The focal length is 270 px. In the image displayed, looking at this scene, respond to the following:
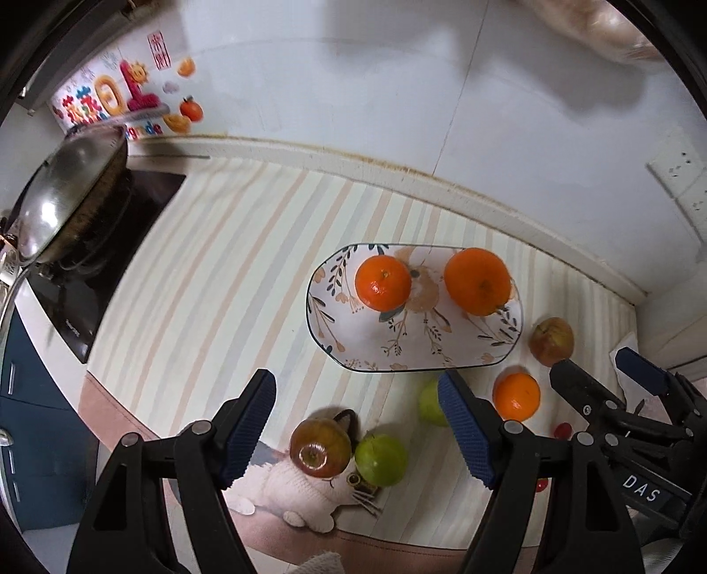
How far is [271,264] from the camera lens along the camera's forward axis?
350 mm

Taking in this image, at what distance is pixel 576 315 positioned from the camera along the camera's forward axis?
1.126 feet

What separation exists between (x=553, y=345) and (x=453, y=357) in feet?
0.448

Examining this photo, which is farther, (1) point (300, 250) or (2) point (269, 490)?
(1) point (300, 250)

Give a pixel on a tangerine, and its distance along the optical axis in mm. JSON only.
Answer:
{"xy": [516, 396], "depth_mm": 257}

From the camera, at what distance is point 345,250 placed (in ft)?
1.083

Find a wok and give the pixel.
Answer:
(66, 199)

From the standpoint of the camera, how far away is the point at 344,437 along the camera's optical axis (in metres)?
0.242

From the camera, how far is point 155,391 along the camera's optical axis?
0.277m

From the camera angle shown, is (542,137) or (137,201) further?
(137,201)

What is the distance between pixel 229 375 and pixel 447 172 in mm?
401

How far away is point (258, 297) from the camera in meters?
0.332

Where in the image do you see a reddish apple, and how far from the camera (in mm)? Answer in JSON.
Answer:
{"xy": [551, 341], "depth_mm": 273}

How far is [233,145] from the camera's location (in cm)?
39.6

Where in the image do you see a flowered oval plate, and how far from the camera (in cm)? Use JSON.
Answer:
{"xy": [416, 349], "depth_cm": 30.7}

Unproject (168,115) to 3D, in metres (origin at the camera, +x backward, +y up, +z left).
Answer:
(-0.348, 0.367, 0.372)

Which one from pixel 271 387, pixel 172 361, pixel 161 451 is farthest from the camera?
pixel 172 361

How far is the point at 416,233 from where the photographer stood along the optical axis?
378mm

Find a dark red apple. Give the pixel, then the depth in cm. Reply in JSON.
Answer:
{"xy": [321, 447], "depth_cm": 22.5}

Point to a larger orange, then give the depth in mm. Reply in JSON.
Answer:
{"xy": [477, 281], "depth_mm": 272}

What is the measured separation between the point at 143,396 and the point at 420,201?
0.508m

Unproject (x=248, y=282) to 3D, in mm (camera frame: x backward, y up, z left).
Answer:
(-339, 23, 141)

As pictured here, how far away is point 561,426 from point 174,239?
650 mm
